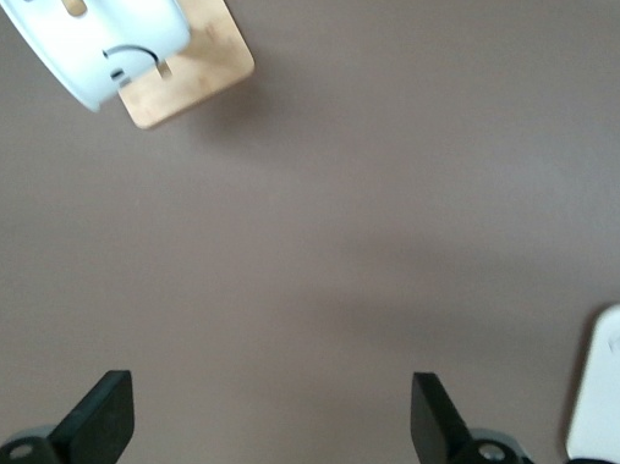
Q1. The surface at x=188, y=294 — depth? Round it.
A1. 23 in from the camera.

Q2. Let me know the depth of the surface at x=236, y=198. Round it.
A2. 23 in from the camera.

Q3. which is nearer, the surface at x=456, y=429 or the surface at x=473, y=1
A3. I'd say the surface at x=456, y=429.

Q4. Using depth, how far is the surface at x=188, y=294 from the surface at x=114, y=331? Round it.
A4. Roughly 4 in.

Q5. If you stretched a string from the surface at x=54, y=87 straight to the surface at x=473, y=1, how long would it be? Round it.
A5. I'd say 20 in.

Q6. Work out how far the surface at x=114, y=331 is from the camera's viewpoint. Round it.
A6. That's 24 in.

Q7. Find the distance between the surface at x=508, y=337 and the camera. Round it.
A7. Maybe 24 in.

